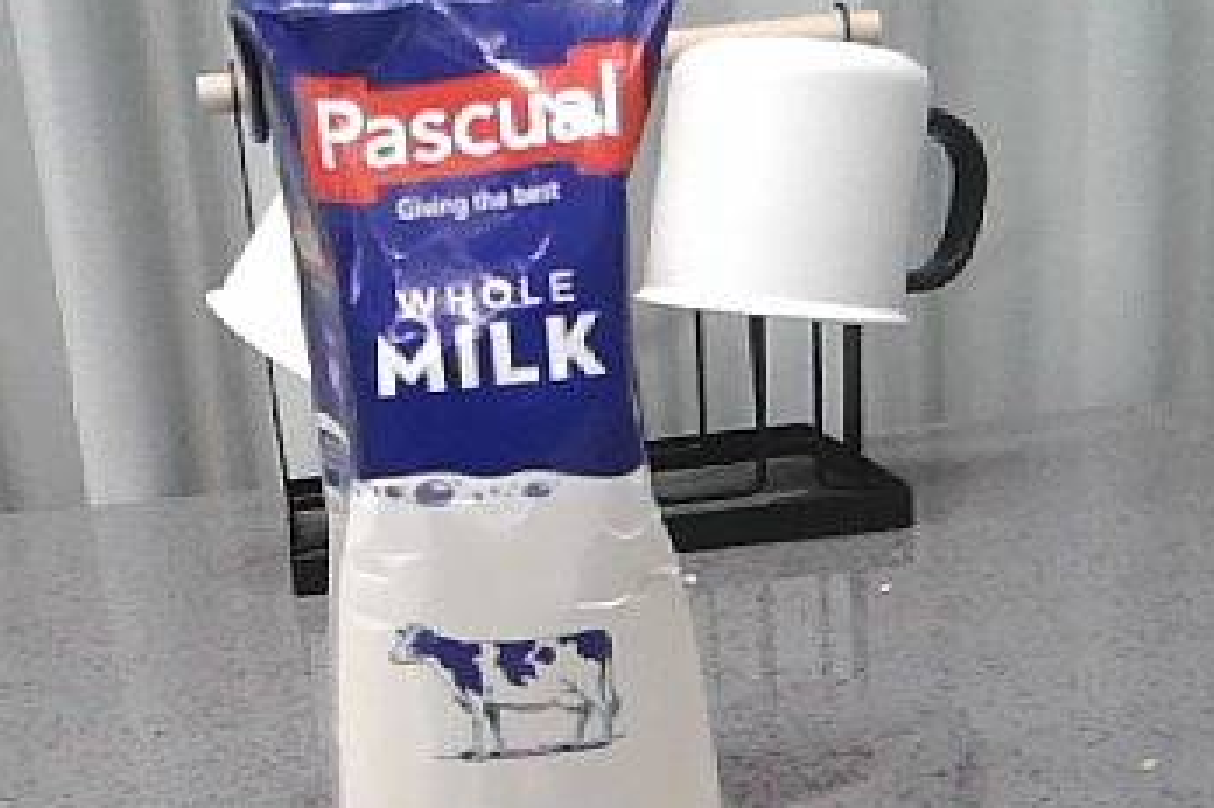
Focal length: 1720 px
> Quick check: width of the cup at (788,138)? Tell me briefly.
Something like 0.083 m.
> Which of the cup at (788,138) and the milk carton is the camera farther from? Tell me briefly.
The cup sits farther back.
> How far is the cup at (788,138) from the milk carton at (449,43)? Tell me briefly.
Around 0.300 m, point to point.
